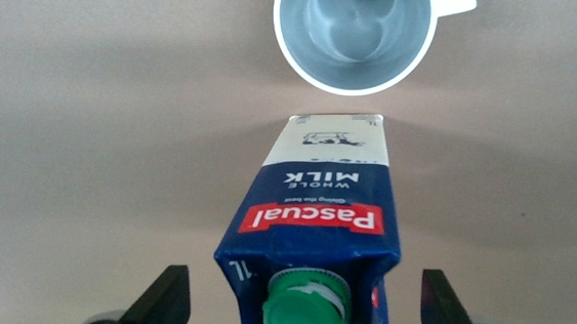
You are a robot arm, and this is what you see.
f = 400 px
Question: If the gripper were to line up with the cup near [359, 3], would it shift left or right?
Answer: right

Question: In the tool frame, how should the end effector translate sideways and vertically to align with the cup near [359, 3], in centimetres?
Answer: right 3.0; up 15.0

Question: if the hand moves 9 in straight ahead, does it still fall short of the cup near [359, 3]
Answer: no

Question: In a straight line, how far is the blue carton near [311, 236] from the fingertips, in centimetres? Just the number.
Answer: 3.8

